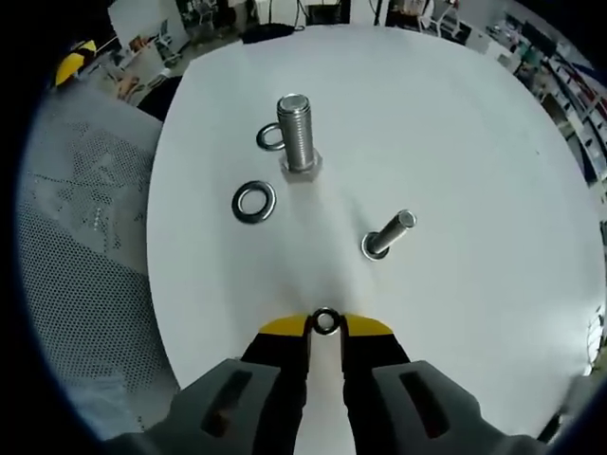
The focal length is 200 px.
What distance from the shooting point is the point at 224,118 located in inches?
7.32

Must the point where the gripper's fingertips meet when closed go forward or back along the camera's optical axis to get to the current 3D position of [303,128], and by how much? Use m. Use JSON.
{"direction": "back", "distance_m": 0.020}

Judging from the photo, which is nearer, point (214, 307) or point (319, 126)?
point (214, 307)

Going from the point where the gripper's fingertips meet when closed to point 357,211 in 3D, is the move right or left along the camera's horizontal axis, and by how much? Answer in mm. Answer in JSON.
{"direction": "right", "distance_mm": 18}

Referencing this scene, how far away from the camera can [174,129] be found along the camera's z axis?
0.190 m

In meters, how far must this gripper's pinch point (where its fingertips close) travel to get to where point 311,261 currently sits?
0.037

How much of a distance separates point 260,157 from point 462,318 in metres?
0.219

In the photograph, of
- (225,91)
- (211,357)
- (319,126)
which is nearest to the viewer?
(211,357)

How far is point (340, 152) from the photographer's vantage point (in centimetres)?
16.3

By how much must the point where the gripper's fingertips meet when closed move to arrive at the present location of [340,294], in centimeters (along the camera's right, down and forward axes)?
(0.5, -1.1, 0.2)

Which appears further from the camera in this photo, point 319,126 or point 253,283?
point 319,126

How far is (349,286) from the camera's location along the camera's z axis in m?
0.130

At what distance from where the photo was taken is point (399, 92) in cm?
19.4

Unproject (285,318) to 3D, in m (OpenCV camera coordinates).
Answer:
(-0.016, 0.048, 0.097)

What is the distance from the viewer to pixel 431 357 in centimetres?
11.1

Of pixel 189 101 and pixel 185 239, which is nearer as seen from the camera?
pixel 185 239

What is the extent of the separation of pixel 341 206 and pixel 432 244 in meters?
0.077

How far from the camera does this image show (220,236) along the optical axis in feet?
0.472

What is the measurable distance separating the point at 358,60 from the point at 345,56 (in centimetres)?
2.2

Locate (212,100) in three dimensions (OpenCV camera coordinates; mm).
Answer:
(-139, -169, 201)

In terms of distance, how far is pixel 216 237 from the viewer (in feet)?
0.471

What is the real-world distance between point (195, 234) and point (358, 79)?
25.6cm

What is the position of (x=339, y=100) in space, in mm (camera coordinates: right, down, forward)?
(24, -138, 186)

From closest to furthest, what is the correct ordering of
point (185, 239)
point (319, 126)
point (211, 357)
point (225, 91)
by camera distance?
point (211, 357) < point (185, 239) < point (319, 126) < point (225, 91)

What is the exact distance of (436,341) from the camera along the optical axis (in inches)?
4.50

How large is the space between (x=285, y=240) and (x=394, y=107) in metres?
0.185

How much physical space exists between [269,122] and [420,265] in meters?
0.188
